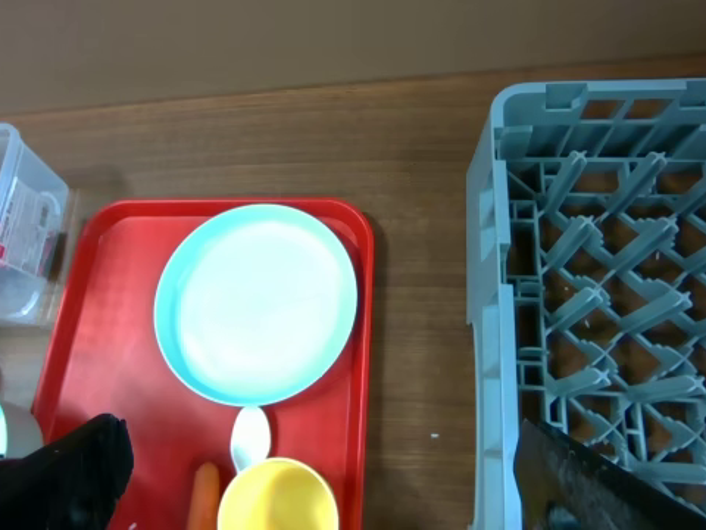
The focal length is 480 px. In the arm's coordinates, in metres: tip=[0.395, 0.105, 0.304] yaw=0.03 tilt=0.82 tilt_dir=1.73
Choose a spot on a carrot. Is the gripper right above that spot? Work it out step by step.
Carrot: at (206, 490)
Spot straight below the gripper: (372, 452)
Gap right in the image ≈ -0.130 m
Gap up in the image ≈ -0.029 m
Image right, in the arm's axes = (cos(yaw), sin(yaw)) = (cos(0.03), sin(0.03)) = (1.000, 0.030)
Image up, in the arm's axes = (-sin(yaw), cos(yaw)) = (-0.030, 1.000)
Move = gap right · image right + gap up · image up = -0.130 · (1.000, 0.030) + (-0.029) · (-0.030, 1.000) = (-0.129, -0.033) m
New position = tip + move = (0.395, 0.105) + (-0.129, -0.033) = (0.266, 0.072) m
Distance to move = √((-0.129)² + (-0.033)²) = 0.133 m
Lined up (within 0.02 m)? 0.133 ≥ 0.02, so no
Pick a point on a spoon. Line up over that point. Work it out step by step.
Spoon: at (252, 426)
Spot straight below the gripper: (372, 452)
Gap right in the image ≈ -0.097 m
Gap up in the image ≈ 0.020 m
Image right, in the arm's axes = (cos(yaw), sin(yaw)) = (cos(0.03), sin(0.03)) = (1.000, 0.030)
Image up, in the arm's axes = (-sin(yaw), cos(yaw)) = (-0.030, 1.000)
Move = gap right · image right + gap up · image up = -0.097 · (1.000, 0.030) + 0.020 · (-0.030, 1.000) = (-0.098, 0.017) m
New position = tip + move = (0.395, 0.105) + (-0.098, 0.017) = (0.297, 0.122) m
Distance to move = √((-0.098)² + 0.017²) = 0.099 m
Lined up before the move (within 0.02 m)? 0.099 ≥ 0.02, so no
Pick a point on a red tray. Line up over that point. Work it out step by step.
Red tray: at (108, 374)
Spot straight below the gripper: (372, 452)
Gap right in the image ≈ -0.241 m
Gap up in the image ≈ 0.066 m
Image right, in the arm's axes = (cos(yaw), sin(yaw)) = (cos(0.03), sin(0.03)) = (1.000, 0.030)
Image up, in the arm's axes = (-sin(yaw), cos(yaw)) = (-0.030, 1.000)
Move = gap right · image right + gap up · image up = -0.241 · (1.000, 0.030) + 0.066 · (-0.030, 1.000) = (-0.243, 0.059) m
New position = tip + move = (0.395, 0.105) + (-0.243, 0.059) = (0.152, 0.164) m
Distance to move = √((-0.243)² + 0.059²) = 0.250 m
Lined up before the move (within 0.02 m)? 0.250 ≥ 0.02, so no
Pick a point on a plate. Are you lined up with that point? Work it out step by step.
Plate: at (258, 284)
Spot straight below the gripper: (372, 452)
Gap right in the image ≈ -0.101 m
Gap up in the image ≈ 0.145 m
Image right, in the arm's axes = (cos(yaw), sin(yaw)) = (cos(0.03), sin(0.03)) = (1.000, 0.030)
Image up, in the arm's axes = (-sin(yaw), cos(yaw)) = (-0.030, 1.000)
Move = gap right · image right + gap up · image up = -0.101 · (1.000, 0.030) + 0.145 · (-0.030, 1.000) = (-0.105, 0.142) m
New position = tip + move = (0.395, 0.105) + (-0.105, 0.142) = (0.290, 0.247) m
Distance to move = √((-0.105)² + 0.142²) = 0.177 m
Lined up (within 0.02 m)? 0.177 ≥ 0.02, so no
